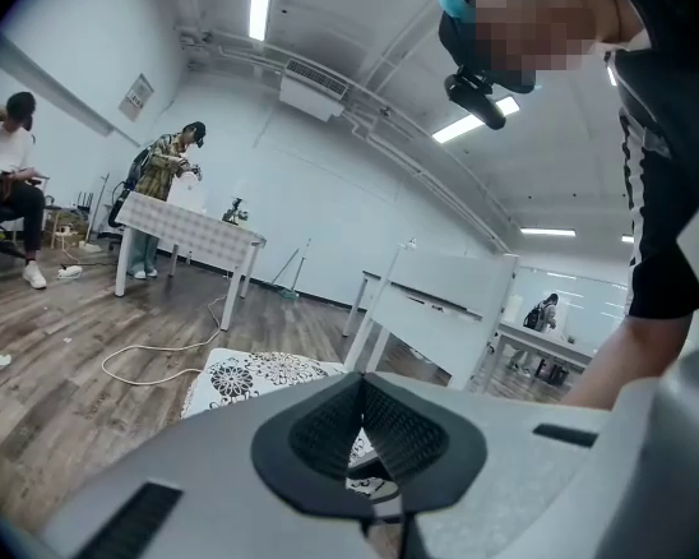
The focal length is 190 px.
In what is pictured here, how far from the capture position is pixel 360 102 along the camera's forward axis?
2.355m

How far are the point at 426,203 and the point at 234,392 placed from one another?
4.351m

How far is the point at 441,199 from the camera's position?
3867mm

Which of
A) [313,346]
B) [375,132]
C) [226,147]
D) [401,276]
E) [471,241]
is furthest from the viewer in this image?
[471,241]

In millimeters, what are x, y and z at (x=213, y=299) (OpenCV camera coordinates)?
(-1376, 199, 1745)

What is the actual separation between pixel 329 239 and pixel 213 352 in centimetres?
292.7

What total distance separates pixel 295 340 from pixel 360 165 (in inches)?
120.36

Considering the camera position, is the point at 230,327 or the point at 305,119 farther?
the point at 305,119

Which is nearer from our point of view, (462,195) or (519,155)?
(519,155)

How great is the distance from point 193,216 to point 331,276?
7.919 feet

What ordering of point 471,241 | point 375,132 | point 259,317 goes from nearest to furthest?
point 259,317
point 375,132
point 471,241

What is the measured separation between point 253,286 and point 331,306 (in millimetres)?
1288

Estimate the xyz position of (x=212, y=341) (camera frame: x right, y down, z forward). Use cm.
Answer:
(-90.5, 40.5, 110.2)

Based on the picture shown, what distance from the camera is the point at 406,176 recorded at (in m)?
3.511

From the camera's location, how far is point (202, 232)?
1.100 m

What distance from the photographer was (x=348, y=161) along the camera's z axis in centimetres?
306.5

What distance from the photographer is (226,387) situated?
302mm

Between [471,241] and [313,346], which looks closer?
[313,346]

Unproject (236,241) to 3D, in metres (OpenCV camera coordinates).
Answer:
(-0.758, -0.252, 1.194)

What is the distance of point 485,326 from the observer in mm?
284

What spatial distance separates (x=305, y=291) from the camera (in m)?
3.228

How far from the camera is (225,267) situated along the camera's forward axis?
8.787 feet

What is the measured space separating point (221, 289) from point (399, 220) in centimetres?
321.0
